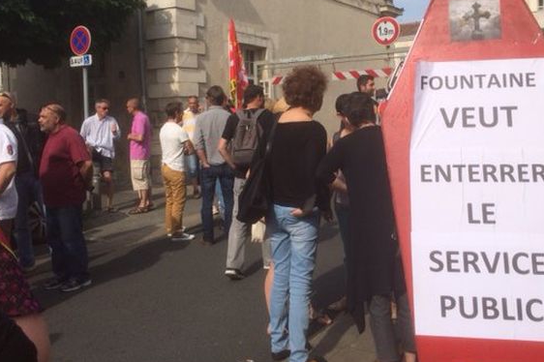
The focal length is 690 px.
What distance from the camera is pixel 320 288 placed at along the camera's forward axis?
616 cm

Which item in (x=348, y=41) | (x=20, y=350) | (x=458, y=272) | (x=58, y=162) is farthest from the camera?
(x=348, y=41)

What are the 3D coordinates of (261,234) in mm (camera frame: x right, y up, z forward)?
(-101, -533, 6835)

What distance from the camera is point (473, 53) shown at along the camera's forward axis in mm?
2636

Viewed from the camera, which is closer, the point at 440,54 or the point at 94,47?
the point at 440,54

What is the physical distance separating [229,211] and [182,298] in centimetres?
184

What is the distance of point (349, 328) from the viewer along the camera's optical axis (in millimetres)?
5016

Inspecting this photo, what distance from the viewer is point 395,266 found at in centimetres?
357

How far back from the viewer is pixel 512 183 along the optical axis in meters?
2.56

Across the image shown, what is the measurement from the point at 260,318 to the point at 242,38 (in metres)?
12.1

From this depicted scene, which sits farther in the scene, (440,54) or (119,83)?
(119,83)

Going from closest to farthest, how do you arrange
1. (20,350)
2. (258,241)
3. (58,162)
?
(20,350) → (58,162) → (258,241)

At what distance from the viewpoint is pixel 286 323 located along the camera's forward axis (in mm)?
4464

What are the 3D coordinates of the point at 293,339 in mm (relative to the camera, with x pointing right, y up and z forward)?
(127, -923, 4019)

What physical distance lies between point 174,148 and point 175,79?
6.28 m

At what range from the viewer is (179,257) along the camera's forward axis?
759 centimetres

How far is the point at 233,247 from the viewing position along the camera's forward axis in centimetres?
631

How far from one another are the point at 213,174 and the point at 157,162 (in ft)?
24.1

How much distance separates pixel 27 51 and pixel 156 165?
357 centimetres

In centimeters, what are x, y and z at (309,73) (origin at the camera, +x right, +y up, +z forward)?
(23, 66, 423)

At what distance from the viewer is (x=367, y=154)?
359cm

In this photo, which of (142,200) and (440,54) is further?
(142,200)

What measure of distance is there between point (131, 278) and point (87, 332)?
1.62 metres
